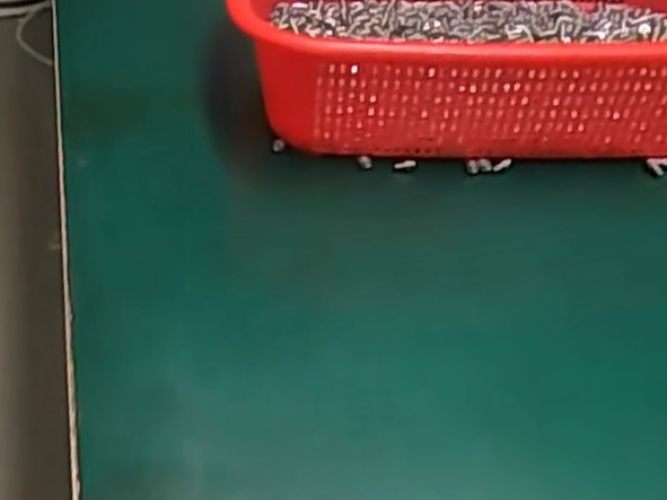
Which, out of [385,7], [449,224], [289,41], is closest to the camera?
[289,41]

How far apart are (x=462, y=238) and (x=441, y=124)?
55 mm

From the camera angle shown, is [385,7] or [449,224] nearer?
[449,224]

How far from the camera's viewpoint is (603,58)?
1.198ft

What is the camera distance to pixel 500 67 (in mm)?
370

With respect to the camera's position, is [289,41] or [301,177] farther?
[301,177]

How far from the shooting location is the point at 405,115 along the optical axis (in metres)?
0.399

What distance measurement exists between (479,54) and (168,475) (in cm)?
21.0

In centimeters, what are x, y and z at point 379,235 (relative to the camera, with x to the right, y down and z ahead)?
(2.0, -0.7, 38.6)

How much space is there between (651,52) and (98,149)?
0.259m

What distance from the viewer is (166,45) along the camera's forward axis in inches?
34.95

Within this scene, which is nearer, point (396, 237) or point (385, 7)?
point (396, 237)

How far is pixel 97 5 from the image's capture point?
0.912 m

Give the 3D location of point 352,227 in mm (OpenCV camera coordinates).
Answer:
(8, -11, 388)

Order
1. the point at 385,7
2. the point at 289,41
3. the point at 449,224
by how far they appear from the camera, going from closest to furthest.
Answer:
1. the point at 289,41
2. the point at 449,224
3. the point at 385,7

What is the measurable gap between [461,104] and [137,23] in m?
0.597

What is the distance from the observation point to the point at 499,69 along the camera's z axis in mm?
371

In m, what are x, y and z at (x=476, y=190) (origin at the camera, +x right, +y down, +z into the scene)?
(0.067, -0.029, 0.415)

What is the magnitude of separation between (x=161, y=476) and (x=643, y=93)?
26.6 centimetres

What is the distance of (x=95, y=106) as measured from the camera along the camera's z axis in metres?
0.453

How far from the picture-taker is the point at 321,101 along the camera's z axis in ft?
1.292

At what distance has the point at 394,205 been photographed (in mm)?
402
